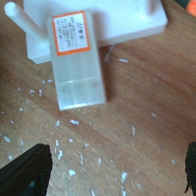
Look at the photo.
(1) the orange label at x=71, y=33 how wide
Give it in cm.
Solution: 3.4
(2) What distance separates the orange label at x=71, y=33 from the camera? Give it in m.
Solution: 0.203
